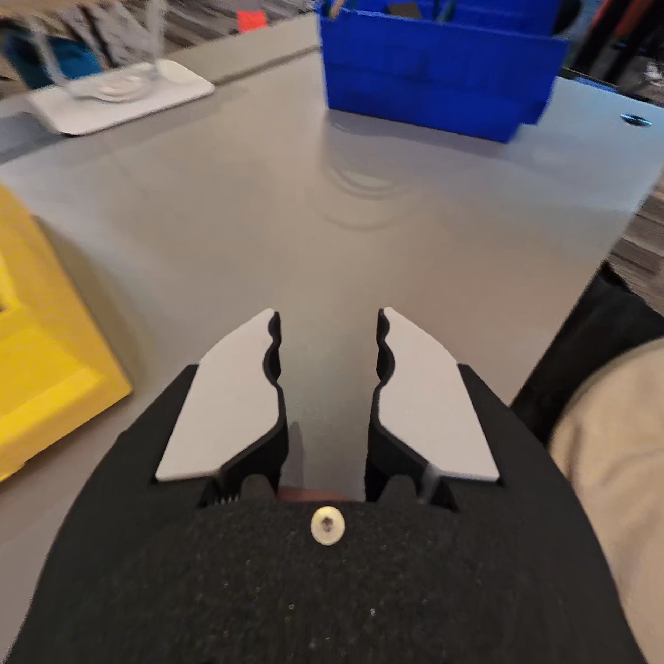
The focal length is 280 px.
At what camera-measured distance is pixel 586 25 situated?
8.993ft

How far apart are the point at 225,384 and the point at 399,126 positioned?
459 mm

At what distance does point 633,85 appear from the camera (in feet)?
6.796

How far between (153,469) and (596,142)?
23.30 inches

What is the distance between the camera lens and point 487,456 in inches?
2.52

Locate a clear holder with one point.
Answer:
(122, 93)

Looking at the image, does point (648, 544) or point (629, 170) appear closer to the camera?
point (648, 544)

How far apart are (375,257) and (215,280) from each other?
0.152 m

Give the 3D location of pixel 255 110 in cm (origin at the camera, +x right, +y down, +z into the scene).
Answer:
(-11.5, -33.0, 41.5)

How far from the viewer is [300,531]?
48 mm

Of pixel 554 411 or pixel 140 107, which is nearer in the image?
pixel 554 411

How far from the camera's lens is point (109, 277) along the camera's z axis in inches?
9.91

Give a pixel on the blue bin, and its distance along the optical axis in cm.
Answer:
(431, 72), 34.5 cm

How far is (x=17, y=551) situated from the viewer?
155 mm

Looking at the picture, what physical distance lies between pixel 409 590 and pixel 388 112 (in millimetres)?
504

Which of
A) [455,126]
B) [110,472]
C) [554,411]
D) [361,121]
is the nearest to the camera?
[110,472]

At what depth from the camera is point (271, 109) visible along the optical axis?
41.6 cm

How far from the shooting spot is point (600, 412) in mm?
226

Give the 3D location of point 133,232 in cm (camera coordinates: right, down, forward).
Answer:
(-20.1, -10.1, 28.2)
